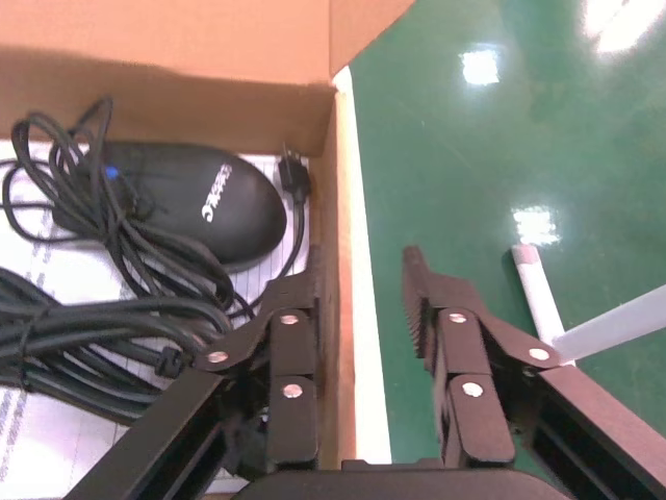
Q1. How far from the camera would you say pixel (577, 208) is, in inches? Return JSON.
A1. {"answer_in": 45.0}

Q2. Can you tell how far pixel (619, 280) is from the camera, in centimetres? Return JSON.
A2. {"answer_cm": 107.4}

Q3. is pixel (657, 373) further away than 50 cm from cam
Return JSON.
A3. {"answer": true}

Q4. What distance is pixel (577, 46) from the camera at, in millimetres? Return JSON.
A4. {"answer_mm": 1403}

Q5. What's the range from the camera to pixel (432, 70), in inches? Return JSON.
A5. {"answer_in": 49.5}

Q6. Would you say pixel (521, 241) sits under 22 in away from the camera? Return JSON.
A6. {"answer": false}

